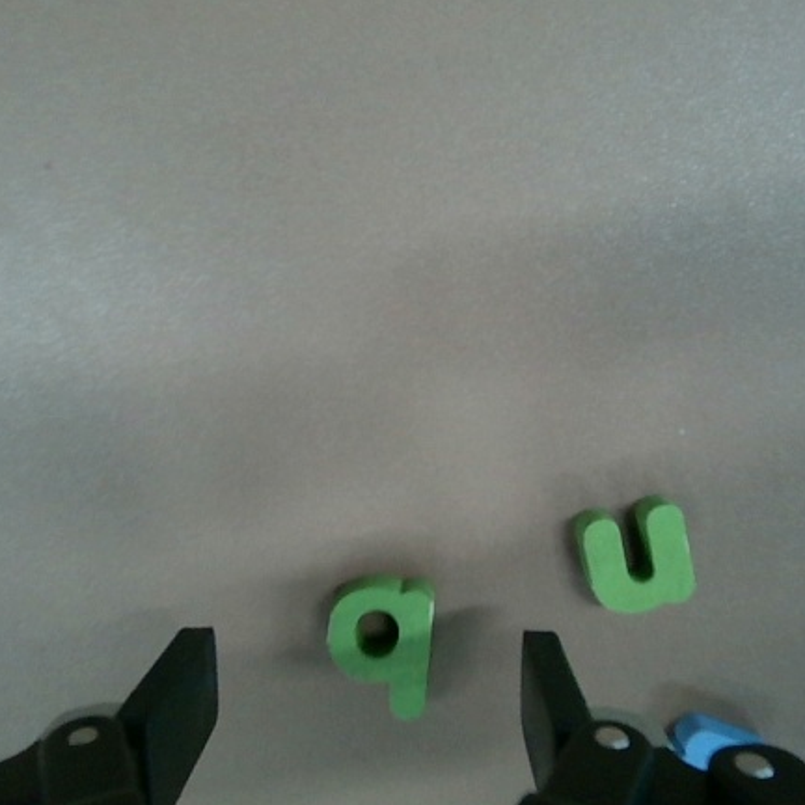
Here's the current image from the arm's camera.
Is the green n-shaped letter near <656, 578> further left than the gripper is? no
